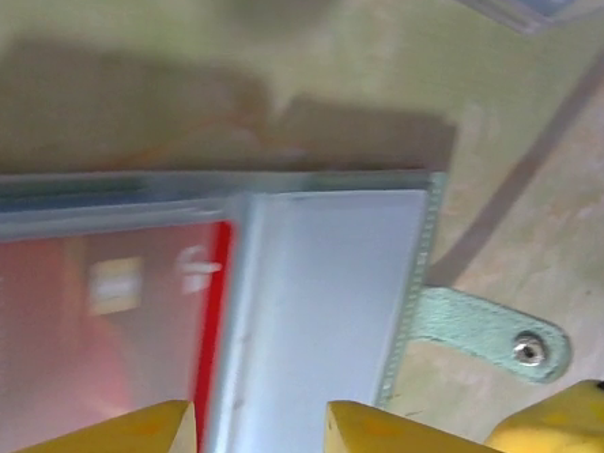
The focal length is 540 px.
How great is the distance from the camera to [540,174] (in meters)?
0.22

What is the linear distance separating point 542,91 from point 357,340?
116 millimetres

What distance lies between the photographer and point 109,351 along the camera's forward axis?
0.332 ft

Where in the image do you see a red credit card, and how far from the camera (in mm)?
(76, 309), 93 mm

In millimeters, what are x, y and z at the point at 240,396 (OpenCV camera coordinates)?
(-16, 43, 135)

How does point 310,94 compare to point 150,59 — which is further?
point 310,94

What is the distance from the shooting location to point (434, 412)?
0.774ft

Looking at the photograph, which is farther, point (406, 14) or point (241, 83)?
point (406, 14)

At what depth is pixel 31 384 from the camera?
0.303ft

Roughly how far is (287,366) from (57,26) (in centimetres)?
9.9

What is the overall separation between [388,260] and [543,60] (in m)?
0.10

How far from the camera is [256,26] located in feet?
0.37

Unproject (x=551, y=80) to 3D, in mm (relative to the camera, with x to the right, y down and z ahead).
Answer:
(91, -53, 204)

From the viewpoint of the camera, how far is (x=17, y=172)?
0.09m

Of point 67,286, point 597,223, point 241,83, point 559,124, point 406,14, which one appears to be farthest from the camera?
point 597,223

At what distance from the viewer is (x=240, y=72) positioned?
113mm

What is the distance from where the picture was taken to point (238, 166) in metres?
0.12

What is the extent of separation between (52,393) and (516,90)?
171 millimetres
